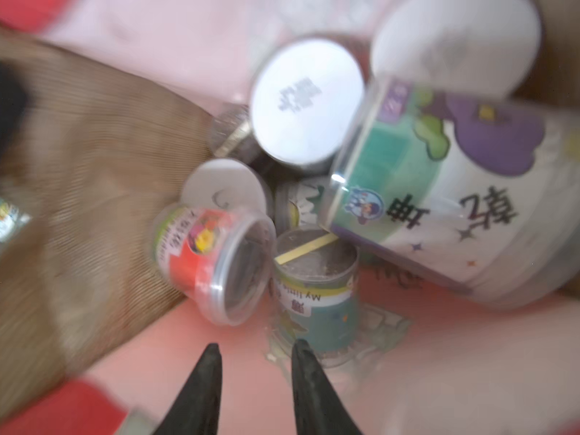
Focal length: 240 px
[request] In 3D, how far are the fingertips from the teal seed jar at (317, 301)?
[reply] 51 mm.
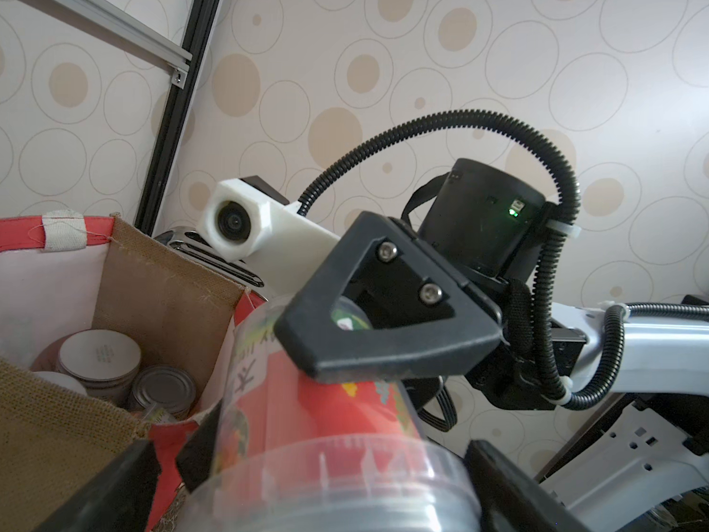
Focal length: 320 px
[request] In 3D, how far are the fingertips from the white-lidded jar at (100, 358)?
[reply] 370 mm.
